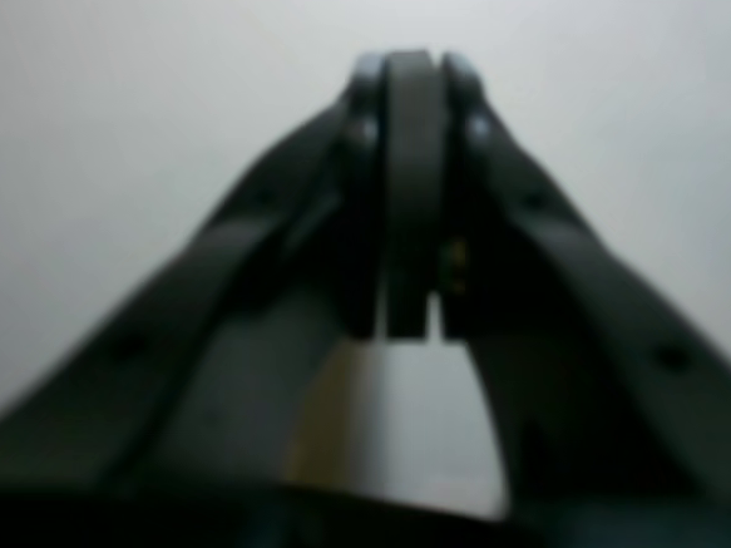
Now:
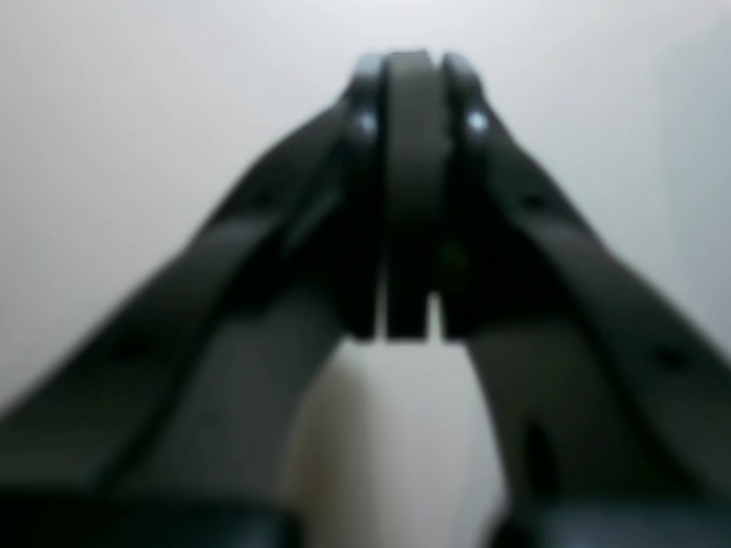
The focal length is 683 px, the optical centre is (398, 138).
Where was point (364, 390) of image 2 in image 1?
hidden
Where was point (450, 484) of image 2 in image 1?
hidden
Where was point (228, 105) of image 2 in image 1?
out of view
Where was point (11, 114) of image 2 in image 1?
out of view
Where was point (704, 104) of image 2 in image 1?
out of view
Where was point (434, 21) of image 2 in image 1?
out of view
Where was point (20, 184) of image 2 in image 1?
out of view
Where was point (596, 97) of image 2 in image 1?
out of view
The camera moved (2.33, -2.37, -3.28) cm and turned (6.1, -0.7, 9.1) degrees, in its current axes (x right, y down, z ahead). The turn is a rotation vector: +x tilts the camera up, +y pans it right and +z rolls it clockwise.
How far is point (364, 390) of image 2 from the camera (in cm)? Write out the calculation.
In image 1: hidden, so can't triangulate
Estimated depth ~ 17.1 cm
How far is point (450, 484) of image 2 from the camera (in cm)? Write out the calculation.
In image 1: hidden, so can't triangulate
Estimated depth ~ 16.8 cm
